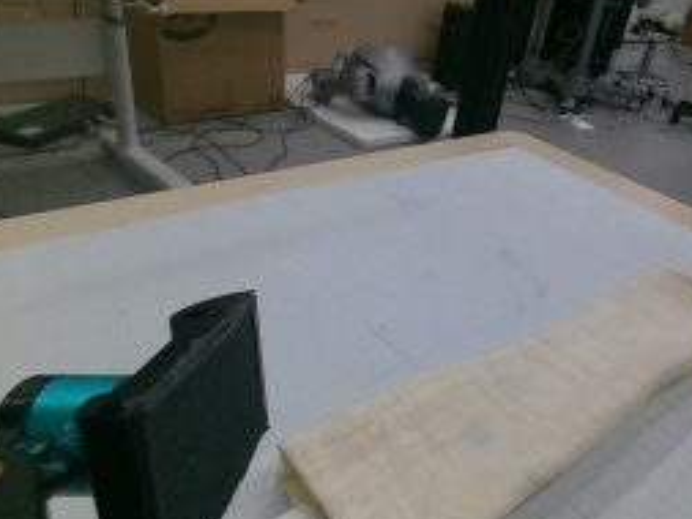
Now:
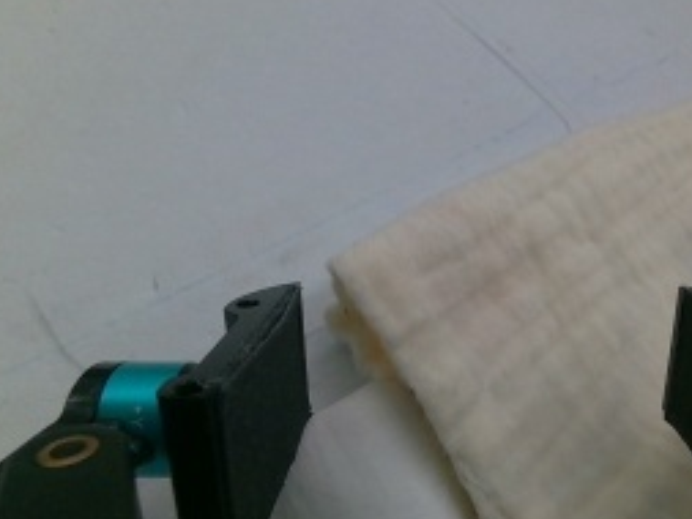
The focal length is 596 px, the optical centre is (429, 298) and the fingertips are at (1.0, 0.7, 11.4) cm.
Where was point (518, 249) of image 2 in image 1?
[375, 435]
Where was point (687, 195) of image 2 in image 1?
[471, 404]
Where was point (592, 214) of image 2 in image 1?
[416, 416]
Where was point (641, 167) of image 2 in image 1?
[445, 391]
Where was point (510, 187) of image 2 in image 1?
[372, 404]
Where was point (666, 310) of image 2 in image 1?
[456, 463]
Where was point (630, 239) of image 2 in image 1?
[437, 428]
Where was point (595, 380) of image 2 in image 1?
[415, 497]
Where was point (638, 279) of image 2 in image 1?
[441, 448]
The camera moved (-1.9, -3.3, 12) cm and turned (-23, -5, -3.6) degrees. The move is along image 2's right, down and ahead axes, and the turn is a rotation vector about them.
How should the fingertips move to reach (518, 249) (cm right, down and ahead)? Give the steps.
Match in image 1: (375, 435)
Lens distortion: small
Corrected for the turn = (375, 435) rotated by (23, 5, 3.6) degrees = (427, 190)
Parallax in x = 427 - 518 = -91 px
Pixels from centre = 427 - 429 = -2 px
Depth = (focal length * move right - pixels from centre * move ahead) / parallax = (596 * (-1.9) - (-2) * 12) / (-91) = (-1132.4 - (-24)) / (-91) = -1108.4 / (-91) = 12.2 cm
Right of the camera = (x - centre x) * depth / focal length = (518 - 429) * 12.2 / 596 = 1.8 cm
Down from the camera = (y - centre y) * depth / focal length = (249 - 298) * 12.2 / 596 = -1.0 cm
From the fingertips = (right, down, depth) - fingertips = (1.8, -1.0, 12.2) - (1.0, 0.7, 11.4) = (0.8, -1.7, 0.8) cm
Between the fingers? maybe
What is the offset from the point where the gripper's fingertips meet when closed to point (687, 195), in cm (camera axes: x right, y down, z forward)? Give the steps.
Match in image 1: (471, 404)
Lens distortion: small
Corrected for the turn = (471, 404) rotated by (23, 5, 3.6) degrees = (526, 165)
Parallax in x = 526 - 687 = -161 px
Pixels from centre = 526 - 429 = 97 px
Depth = (focal length * move right - pixels from centre * move ahead) / parallax = (596 * (-1.9) - 97 * 12) / (-161) = (-1132.4 - 1164) / (-161) = -2296.4 / (-161) = 14.3 cm
Right of the camera = (x - centre x) * depth / focal length = (687 - 429) * 14.3 / 596 = 6.2 cm
Down from the camera = (y - centre y) * depth / focal length = (195 - 298) * 14.3 / 596 = -2.5 cm
From the fingertips = (right, down, depth) - fingertips = (6.2, -2.5, 14.3) - (1.0, 0.7, 11.4) = (5.2, -3.2, 2.9) cm
Between the fingers? no
